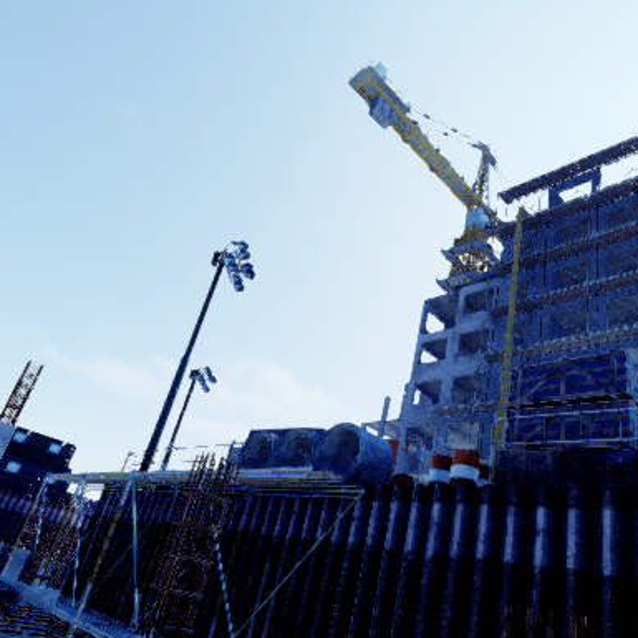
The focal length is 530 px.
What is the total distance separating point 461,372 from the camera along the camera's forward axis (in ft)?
137

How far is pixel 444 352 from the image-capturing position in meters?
48.5

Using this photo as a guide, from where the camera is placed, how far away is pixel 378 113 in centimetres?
5816

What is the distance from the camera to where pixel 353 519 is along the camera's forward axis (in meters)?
10.6

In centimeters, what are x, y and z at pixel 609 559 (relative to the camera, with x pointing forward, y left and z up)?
(686, -401, -333)

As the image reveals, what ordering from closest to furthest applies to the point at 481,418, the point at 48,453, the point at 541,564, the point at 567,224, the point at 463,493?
the point at 541,564 < the point at 463,493 < the point at 481,418 < the point at 567,224 < the point at 48,453

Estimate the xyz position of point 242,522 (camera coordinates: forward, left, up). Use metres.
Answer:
(13.11, 1.87, -5.13)

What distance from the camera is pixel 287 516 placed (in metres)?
12.4

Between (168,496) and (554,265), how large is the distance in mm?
34174

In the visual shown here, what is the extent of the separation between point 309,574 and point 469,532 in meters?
3.87

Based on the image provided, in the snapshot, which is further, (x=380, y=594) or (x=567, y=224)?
(x=567, y=224)

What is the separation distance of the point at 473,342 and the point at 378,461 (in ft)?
116

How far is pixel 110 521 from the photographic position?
61.5 ft

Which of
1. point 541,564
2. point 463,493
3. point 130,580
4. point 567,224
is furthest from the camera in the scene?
point 567,224

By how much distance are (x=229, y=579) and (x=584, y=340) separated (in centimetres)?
2958

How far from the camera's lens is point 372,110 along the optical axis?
191ft

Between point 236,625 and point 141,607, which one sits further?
point 141,607

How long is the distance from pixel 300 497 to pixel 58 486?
1545 inches

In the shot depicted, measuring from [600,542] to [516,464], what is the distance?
2436 mm

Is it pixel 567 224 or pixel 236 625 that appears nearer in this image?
pixel 236 625

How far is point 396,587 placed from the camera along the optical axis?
30.4 ft

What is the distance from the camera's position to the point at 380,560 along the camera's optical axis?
983cm

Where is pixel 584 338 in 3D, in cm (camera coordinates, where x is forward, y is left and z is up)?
(3389, -1760, -138)
